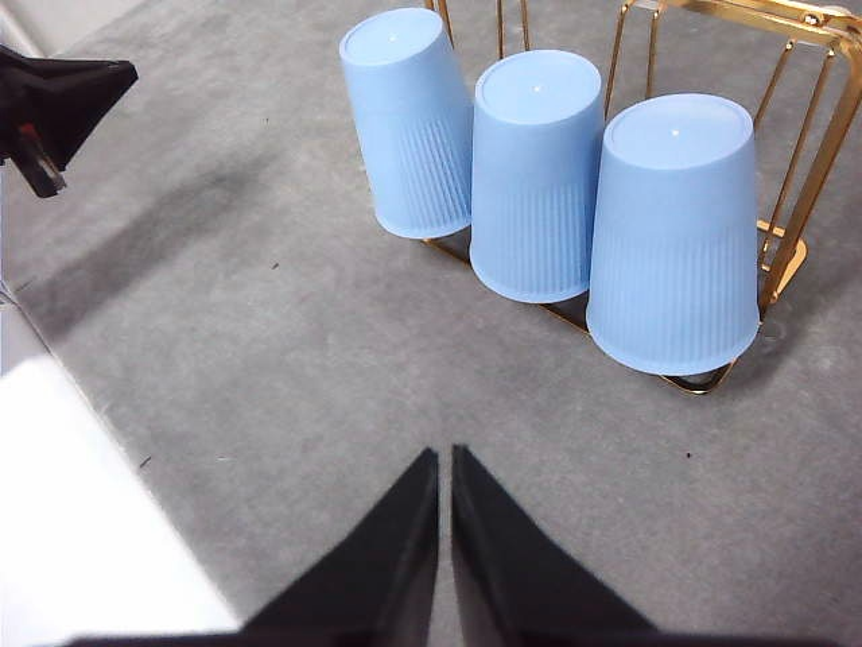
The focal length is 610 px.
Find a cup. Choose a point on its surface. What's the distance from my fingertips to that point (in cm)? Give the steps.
Where the fingertips would meet: at (446, 467), depth ≈ 12.3 cm
Cup: at (671, 310), depth ≈ 26.8 cm
Ahead = object depth − fingertip depth = 26.8 − 12.3 = 14.5 cm
Right of the fingertips ≈ 10.0 cm
Down from the fingertips ≈ -3.4 cm
Straight-line distance = √(ahead² + right² + down²) = √(14.5² + 10.0² + (-3.4)²) = 17.9 cm
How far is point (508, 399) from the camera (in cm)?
35.1
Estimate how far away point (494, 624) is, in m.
0.08
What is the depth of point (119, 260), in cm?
48.2
